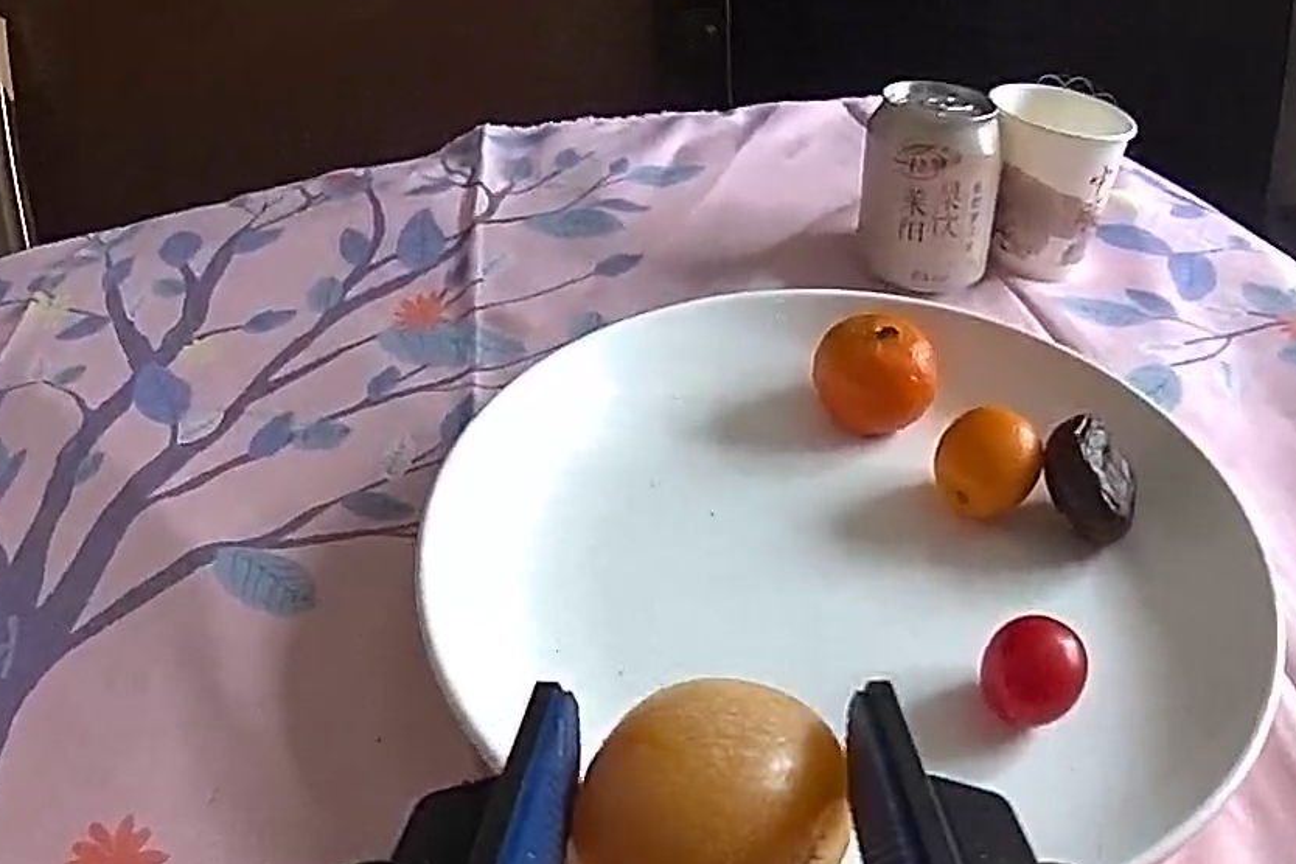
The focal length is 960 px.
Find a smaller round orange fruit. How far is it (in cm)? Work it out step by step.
Position in the image: (989, 460)
Endpoints: (986, 406), (986, 521)
Size in the image = 521 − 406 = 115 px
Real size ≈ 3.7 cm
Depth = focal length × real size / size in the image = 960 × 3.7 / 115 = 30.9 cm
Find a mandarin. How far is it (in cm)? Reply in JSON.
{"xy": [875, 375], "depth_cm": 32.7}
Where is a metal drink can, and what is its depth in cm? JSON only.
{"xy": [930, 185], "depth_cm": 40.5}
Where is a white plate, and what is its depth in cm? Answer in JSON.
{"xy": [662, 543], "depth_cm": 30.4}
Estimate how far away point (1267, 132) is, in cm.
130.8
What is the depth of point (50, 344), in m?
0.396
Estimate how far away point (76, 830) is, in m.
0.215
